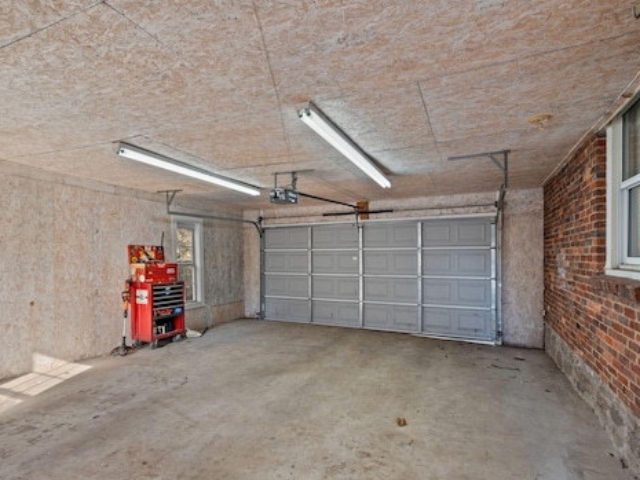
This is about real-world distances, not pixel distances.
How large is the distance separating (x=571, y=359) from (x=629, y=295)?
6.49ft

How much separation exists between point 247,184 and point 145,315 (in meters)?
2.64

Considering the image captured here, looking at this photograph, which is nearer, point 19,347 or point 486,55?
point 486,55

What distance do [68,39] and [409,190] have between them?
16.4 feet

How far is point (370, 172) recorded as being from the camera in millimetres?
4121

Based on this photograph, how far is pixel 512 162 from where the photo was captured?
164 inches

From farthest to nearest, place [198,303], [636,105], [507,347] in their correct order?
[198,303] > [507,347] > [636,105]

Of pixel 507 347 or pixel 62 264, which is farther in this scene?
pixel 507 347

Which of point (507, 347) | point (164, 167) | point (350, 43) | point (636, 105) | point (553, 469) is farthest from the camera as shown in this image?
point (507, 347)

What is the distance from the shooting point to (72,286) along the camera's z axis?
4.65 m

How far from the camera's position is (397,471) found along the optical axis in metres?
2.23

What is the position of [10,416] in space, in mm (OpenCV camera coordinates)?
(-2851, 1628, 2992)

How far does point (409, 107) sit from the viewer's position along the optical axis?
2.64m

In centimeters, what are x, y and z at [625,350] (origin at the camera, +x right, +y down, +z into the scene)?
(223, 81, 246)

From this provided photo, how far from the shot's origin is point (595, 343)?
310 cm

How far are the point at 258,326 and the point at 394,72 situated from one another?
239 inches

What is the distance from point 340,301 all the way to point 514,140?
15.7ft

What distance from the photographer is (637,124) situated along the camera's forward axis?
268 centimetres

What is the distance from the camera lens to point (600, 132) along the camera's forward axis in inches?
124

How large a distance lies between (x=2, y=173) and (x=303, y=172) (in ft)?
11.6

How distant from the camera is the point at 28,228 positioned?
4189 millimetres

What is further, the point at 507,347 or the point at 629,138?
the point at 507,347

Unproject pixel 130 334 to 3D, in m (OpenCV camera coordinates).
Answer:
(-3.11, 1.57, 5.42)
